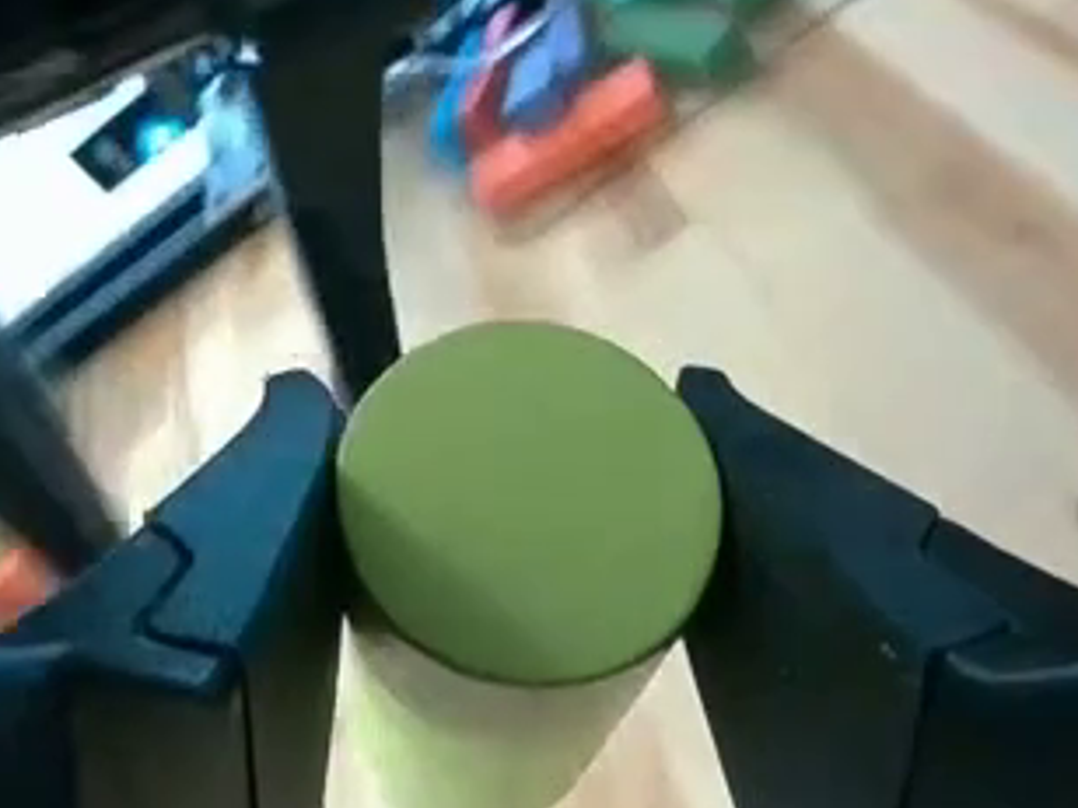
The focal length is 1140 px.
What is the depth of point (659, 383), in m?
0.092
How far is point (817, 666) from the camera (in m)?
0.071
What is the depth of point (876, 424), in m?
0.320
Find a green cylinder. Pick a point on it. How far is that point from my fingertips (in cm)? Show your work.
Where the fingertips would meet: at (497, 437), depth: about 11.0 cm
Green cylinder: at (526, 470), depth: about 8.8 cm
Ahead = object depth - fingertip depth = 8.8 - 11.0 = -2.2 cm
Right of the fingertips: about 0.0 cm
Down from the fingertips: about -0.1 cm
Straight-line distance = sqrt(ahead^2 + right^2 + down^2) = sqrt((-2.2)^2 + 0.0^2 + (-0.1)^2) = 2.2 cm
